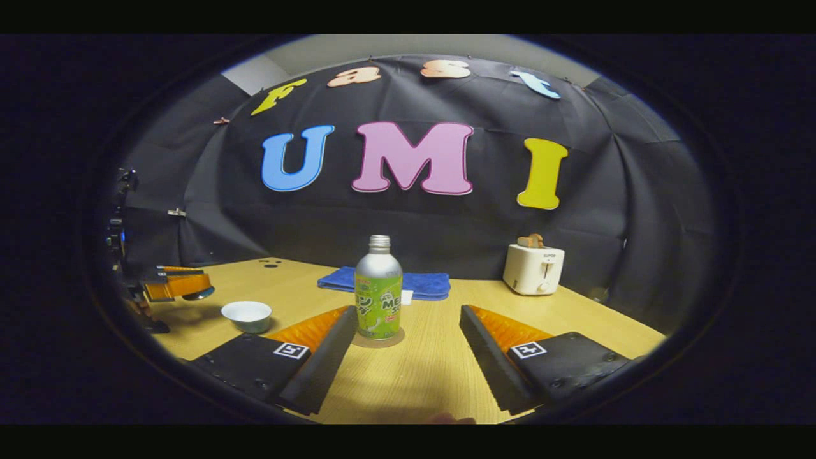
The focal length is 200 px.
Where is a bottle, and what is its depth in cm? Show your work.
Location: (378, 273)
Endpoints: (355, 287), (401, 287)
Apparent size = 401 - 355 = 46 px
Physical size: about 6.0 cm
Distance from the camera = focal length * physical size / apparent size = 200 * 6.0 / 46 = 26.1 cm
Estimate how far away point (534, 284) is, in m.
0.444
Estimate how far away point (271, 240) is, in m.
0.641
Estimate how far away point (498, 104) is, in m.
0.493
